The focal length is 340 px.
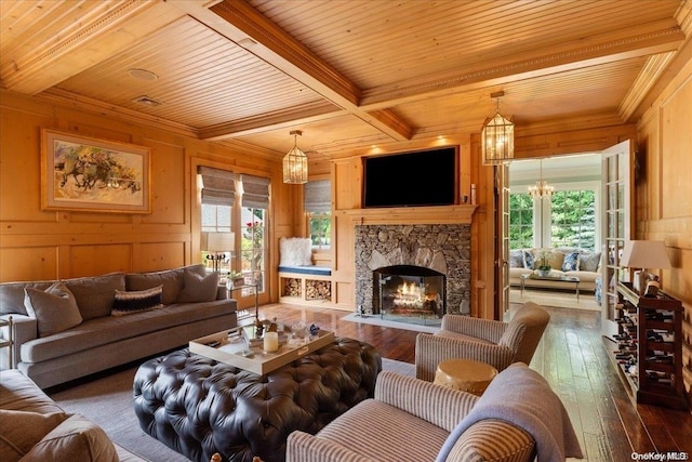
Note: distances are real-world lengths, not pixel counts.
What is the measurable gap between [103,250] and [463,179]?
474 cm

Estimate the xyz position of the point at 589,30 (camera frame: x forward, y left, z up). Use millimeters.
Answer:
(2543, -1808, 1483)

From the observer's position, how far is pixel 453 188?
16.4 feet

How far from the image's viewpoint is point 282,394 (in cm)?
191

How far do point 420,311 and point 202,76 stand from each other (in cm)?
415

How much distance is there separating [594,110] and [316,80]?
351 centimetres

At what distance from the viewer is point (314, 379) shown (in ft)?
6.94

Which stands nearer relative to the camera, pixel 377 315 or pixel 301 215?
pixel 377 315

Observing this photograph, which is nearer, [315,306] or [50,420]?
[50,420]

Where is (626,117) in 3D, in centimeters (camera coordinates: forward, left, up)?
(406, -332, 134)

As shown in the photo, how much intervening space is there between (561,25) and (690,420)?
9.74ft

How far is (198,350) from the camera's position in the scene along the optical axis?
255cm

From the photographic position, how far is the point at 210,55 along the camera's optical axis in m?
2.90

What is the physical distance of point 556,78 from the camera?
130 inches

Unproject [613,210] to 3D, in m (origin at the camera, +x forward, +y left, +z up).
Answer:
(4.32, -3.37, 0.26)

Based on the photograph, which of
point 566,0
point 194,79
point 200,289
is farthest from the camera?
point 200,289

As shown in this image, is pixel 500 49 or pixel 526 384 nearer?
pixel 526 384

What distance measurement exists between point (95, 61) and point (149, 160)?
190 centimetres

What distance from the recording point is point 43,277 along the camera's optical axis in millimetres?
3582

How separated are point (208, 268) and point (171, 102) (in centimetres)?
249

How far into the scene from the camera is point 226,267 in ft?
18.5

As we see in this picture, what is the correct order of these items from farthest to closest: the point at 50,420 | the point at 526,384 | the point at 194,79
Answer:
the point at 194,79
the point at 526,384
the point at 50,420

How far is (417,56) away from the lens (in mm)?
2910
